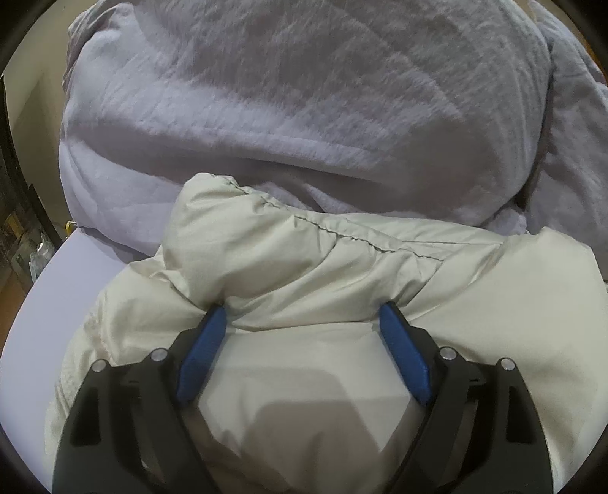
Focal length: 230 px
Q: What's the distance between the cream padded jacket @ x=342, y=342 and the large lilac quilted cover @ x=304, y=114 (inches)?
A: 5.0
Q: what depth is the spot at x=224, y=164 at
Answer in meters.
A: 0.146
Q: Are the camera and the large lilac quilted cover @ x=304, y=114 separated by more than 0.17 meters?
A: No
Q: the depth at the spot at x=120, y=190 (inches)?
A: 6.0
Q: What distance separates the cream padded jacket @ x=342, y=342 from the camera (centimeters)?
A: 10.5
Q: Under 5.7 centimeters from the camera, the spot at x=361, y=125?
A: No
